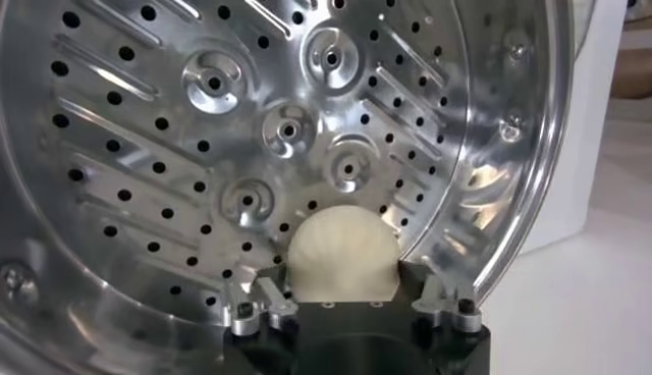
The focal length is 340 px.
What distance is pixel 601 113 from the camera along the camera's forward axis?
1.799ft

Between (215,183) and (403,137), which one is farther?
(403,137)

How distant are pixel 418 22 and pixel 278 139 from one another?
122 mm

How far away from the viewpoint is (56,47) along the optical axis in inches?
6.13

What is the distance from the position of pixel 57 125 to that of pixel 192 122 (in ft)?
0.206

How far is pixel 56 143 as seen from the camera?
16.7cm

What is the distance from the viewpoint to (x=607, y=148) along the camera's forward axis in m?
1.006

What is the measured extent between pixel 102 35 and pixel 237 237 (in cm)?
13.3

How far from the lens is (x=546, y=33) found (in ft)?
0.606

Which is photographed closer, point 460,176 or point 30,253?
point 30,253

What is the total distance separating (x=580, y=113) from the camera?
52.7 centimetres

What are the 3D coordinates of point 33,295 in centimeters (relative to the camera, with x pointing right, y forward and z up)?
(-13.4, 15.1, -4.6)

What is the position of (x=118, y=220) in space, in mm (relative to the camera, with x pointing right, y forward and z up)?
(-121, 191, -15)

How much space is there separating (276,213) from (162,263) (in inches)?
3.05

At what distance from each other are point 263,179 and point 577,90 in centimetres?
53.6

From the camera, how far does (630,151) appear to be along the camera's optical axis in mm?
961

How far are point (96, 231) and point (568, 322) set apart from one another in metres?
0.534

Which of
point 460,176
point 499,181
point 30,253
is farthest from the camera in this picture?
point 460,176

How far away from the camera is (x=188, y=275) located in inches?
8.58

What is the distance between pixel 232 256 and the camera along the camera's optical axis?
0.742 feet

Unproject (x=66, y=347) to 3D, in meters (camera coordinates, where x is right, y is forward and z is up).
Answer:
(-0.118, 0.149, -0.069)

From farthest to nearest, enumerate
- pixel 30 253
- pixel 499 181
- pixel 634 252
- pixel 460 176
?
pixel 634 252 → pixel 460 176 → pixel 499 181 → pixel 30 253
